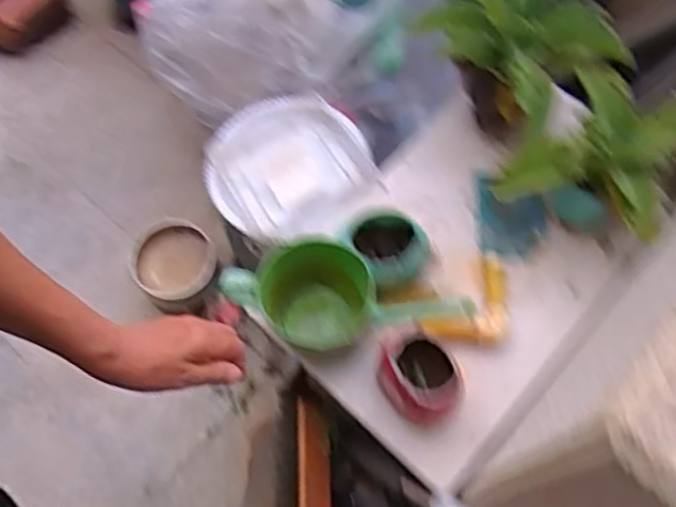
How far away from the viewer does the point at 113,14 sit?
160.8 cm

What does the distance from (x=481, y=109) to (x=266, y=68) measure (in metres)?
0.353

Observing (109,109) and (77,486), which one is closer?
(77,486)

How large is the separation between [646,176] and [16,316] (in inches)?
28.55

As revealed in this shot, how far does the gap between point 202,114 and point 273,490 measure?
0.663 metres

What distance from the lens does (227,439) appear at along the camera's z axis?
1.226 m

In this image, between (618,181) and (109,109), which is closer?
(618,181)

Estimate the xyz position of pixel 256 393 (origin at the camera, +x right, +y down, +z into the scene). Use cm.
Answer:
(-14.8, 25.1, 125.0)

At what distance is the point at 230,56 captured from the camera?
1.113m

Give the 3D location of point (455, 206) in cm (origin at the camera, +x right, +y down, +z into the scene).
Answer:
(17.5, -7.0, 102.1)

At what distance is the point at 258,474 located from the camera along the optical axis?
1204 mm

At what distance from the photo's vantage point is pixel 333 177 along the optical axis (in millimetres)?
1061

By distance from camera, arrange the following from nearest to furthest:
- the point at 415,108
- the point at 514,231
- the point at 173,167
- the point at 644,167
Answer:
the point at 644,167
the point at 514,231
the point at 415,108
the point at 173,167

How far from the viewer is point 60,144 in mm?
1504

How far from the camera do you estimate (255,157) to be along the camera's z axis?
1.090 meters

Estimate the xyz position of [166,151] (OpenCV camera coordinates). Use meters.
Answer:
(-0.370, -0.222, 1.463)

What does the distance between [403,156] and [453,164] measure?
0.077 meters

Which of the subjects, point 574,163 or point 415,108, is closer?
point 574,163

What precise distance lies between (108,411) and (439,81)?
33.14 inches

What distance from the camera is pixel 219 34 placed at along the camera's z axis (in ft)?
3.606

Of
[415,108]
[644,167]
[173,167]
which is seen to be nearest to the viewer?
[644,167]

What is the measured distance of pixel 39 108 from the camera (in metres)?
1.536

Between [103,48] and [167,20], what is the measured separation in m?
0.527
